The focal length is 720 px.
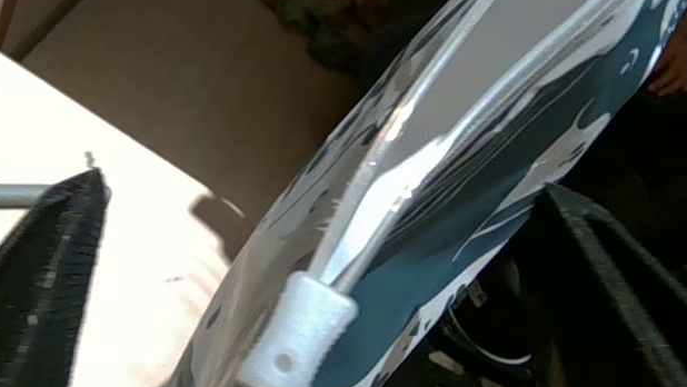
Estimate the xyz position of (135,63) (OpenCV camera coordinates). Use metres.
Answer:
(-0.451, -0.281, 1.543)

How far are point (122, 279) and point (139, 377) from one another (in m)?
0.049

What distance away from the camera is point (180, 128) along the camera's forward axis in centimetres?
150.6

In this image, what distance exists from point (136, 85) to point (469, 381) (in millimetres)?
1150

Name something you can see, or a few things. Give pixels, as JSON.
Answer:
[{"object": "white zip slider", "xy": [295, 339]}]

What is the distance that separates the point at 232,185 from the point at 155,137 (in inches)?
7.32

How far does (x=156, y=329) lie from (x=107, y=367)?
0.104ft

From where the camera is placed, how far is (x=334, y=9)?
2021 mm

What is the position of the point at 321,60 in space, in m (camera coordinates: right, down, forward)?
(-0.061, -0.356, 1.972)

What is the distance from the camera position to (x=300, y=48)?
1953mm

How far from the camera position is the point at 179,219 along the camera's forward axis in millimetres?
374

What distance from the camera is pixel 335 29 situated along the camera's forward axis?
197.3cm

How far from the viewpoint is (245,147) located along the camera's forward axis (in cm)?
158.4

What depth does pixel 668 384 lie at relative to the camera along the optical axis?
8.4 centimetres

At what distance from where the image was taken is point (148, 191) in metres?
0.373

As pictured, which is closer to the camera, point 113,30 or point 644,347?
point 644,347
